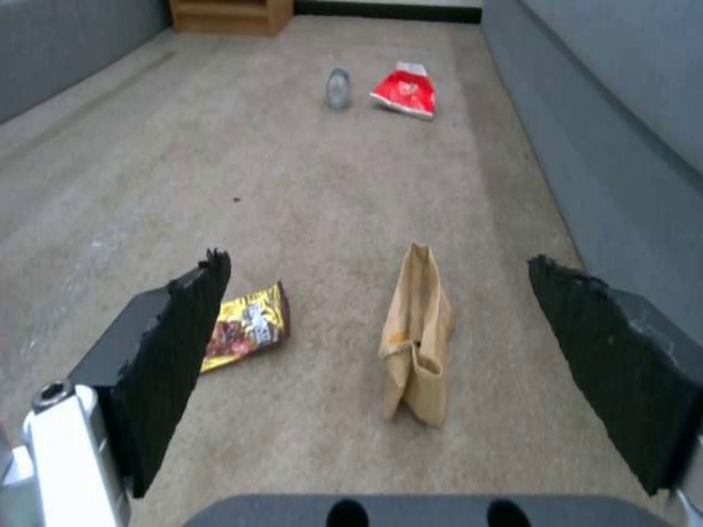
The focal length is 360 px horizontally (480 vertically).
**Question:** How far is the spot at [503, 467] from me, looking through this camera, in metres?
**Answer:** Estimated at 0.352 metres.

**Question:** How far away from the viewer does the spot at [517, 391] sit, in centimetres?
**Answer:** Depth: 40.5 centimetres.

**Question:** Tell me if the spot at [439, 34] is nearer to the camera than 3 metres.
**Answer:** yes

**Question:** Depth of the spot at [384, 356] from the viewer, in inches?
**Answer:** Maybe 13.8 inches.

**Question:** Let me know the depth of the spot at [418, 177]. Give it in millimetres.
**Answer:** It's about 706 millimetres away.

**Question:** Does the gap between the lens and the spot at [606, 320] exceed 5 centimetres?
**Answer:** yes

